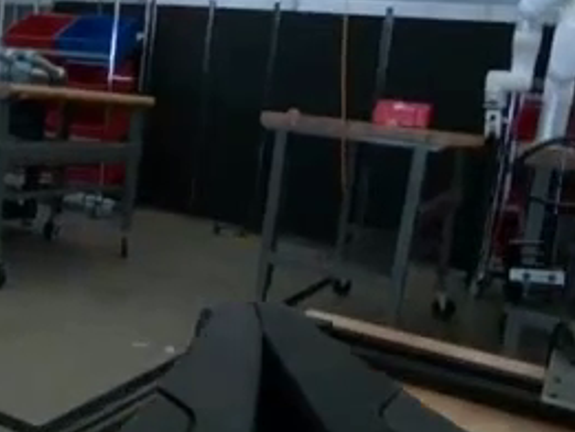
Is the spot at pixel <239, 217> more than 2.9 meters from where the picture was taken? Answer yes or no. Yes
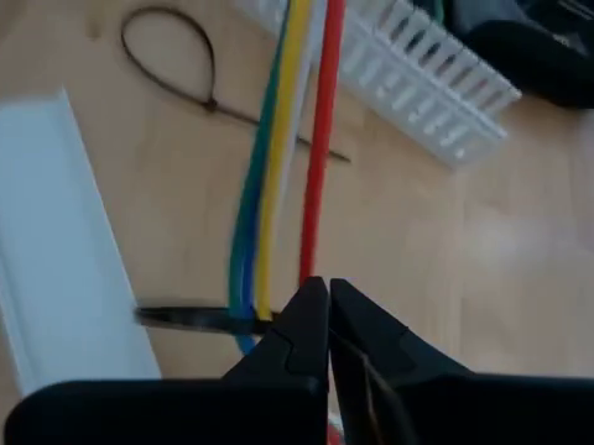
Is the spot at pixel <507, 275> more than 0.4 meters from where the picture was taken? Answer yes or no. No
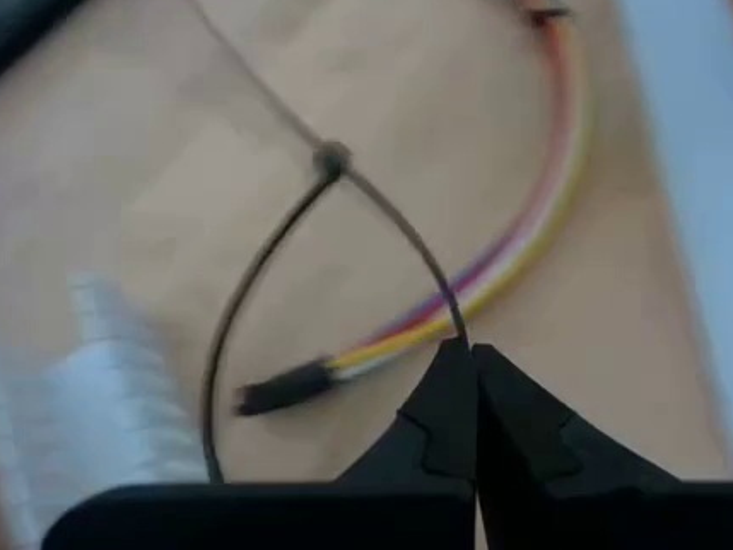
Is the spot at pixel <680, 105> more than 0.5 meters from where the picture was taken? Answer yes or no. No
